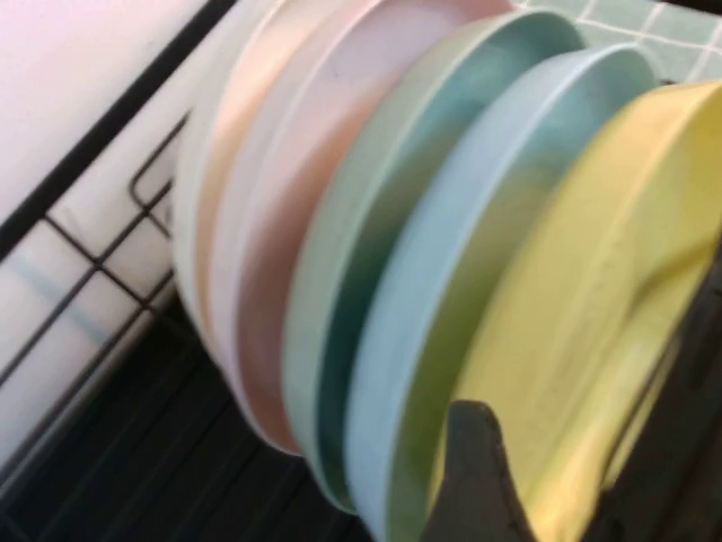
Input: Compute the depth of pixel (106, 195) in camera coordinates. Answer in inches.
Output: 11.7 in
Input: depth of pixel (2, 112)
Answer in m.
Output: 0.247 m
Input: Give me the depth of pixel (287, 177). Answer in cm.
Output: 17.8 cm
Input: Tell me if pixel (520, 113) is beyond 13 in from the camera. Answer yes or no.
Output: no
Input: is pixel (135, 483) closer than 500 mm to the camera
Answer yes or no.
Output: yes
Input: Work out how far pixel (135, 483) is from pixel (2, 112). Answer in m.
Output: 0.185 m
